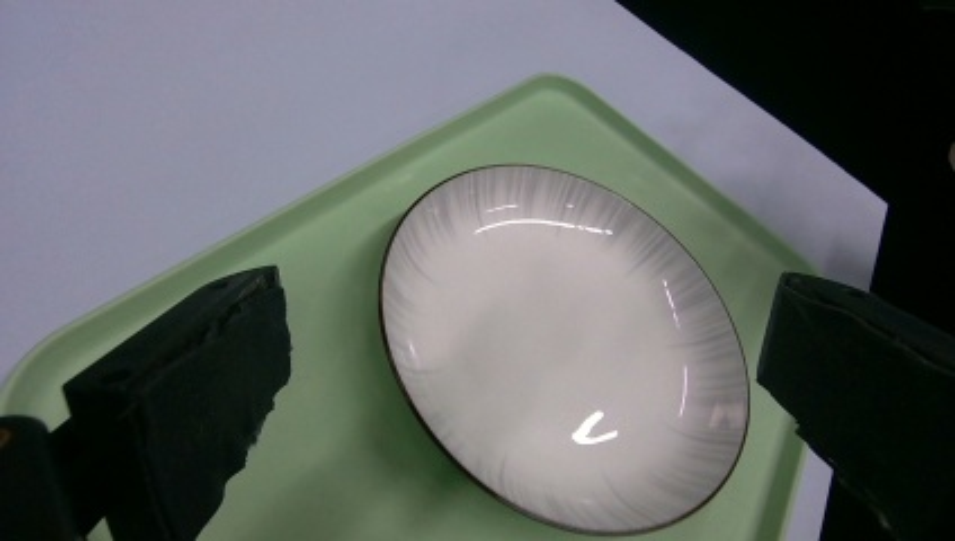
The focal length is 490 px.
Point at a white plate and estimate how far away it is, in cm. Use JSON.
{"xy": [566, 350], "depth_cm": 24.1}
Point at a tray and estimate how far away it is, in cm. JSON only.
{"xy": [350, 476], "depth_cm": 18.5}
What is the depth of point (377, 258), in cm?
24.1
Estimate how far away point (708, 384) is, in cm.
24.0
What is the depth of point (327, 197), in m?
0.24
